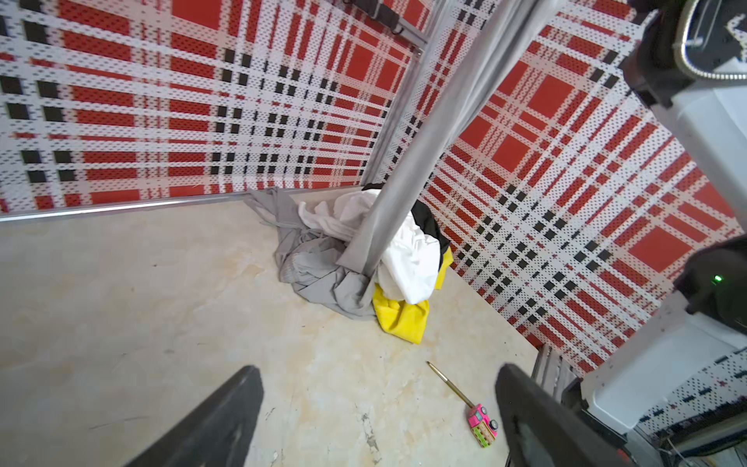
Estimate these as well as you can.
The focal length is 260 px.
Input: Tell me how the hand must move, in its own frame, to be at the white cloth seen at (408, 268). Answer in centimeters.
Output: right by 6.2cm, down by 19.1cm and forward by 34.9cm
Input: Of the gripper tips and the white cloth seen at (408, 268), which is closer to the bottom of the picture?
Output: the gripper tips
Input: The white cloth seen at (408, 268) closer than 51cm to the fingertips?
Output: yes
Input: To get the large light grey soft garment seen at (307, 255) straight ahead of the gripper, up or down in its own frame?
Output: down
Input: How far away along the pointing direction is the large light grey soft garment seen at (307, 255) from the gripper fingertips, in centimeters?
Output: 37.1cm
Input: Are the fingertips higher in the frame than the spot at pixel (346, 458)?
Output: yes
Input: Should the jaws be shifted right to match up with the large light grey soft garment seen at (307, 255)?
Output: no
